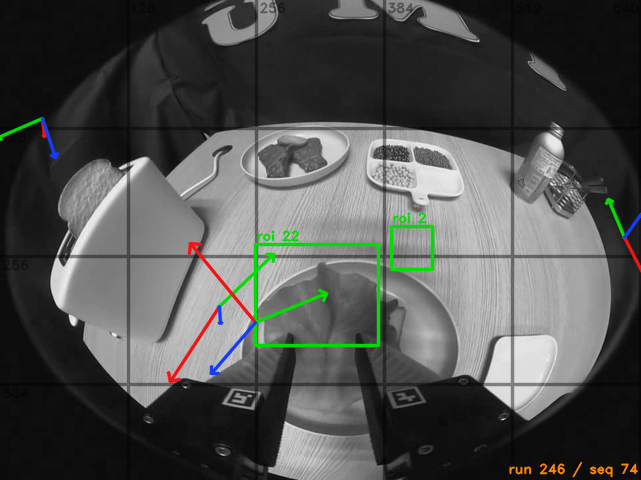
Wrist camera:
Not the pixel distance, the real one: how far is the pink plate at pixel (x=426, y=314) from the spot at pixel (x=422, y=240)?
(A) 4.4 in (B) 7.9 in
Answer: A
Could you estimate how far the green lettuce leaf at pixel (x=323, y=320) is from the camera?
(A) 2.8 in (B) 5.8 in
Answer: B
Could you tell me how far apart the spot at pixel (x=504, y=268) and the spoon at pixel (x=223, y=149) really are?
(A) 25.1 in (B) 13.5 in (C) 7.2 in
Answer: A
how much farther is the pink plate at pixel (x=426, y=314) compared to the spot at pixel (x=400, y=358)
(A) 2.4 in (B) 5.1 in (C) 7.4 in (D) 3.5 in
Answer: D
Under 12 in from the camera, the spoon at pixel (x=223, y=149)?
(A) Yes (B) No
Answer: B
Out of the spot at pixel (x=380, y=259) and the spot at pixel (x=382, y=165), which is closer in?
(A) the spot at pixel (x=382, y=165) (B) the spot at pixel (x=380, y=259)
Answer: B
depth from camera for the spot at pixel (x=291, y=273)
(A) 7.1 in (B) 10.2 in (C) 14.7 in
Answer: B
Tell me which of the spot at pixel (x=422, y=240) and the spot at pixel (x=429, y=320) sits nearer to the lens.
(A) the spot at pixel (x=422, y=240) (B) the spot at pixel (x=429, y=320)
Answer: B
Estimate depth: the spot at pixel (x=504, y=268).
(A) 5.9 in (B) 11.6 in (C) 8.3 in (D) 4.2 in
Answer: C
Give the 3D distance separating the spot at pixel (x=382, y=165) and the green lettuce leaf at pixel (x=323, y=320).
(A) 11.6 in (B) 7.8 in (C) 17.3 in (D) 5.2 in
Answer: A
